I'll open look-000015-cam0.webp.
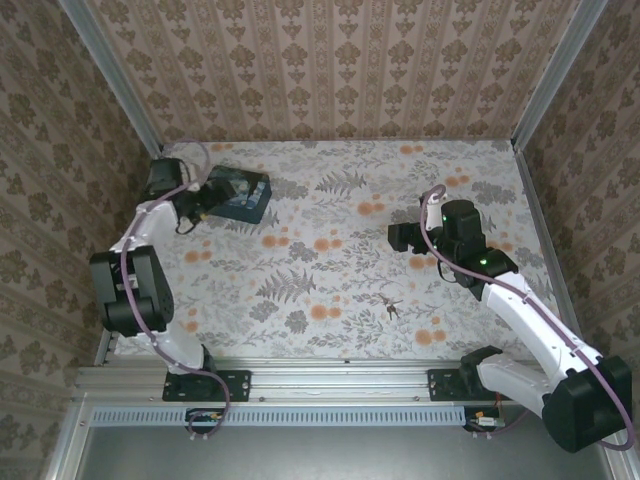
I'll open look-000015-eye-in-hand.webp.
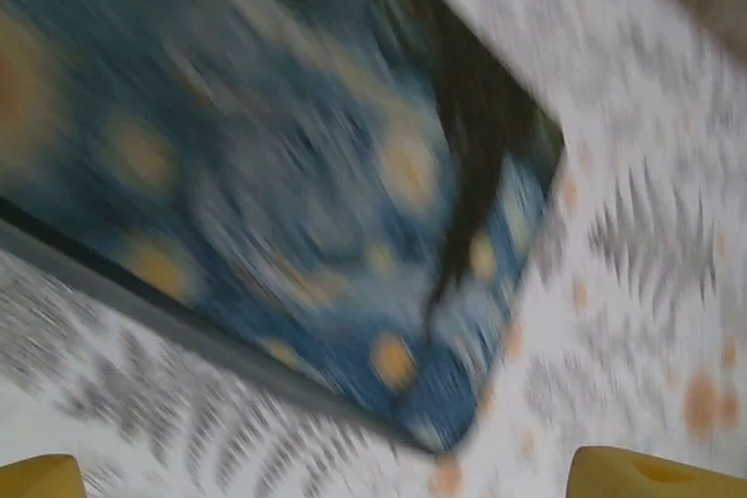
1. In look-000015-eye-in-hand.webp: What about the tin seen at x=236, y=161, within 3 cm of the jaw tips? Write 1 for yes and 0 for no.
0
